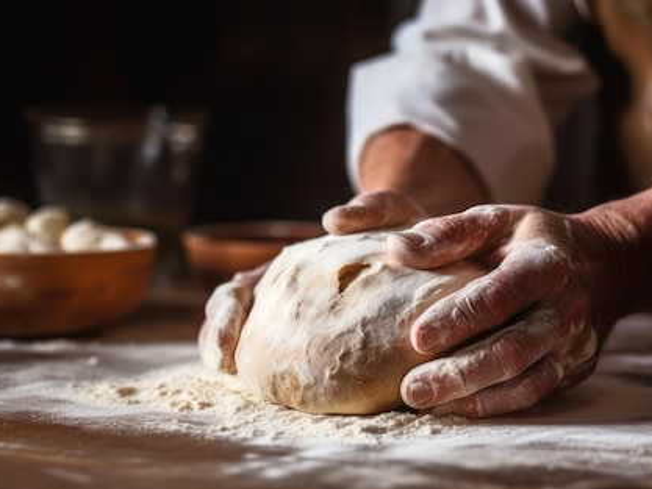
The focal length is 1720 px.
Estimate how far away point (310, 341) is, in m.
1.21
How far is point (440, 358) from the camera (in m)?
1.19
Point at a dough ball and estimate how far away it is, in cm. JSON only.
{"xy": [338, 325], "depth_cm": 121.0}
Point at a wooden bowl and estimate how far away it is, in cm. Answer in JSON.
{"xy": [240, 246], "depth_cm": 166.5}
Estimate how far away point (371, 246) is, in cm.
126.4
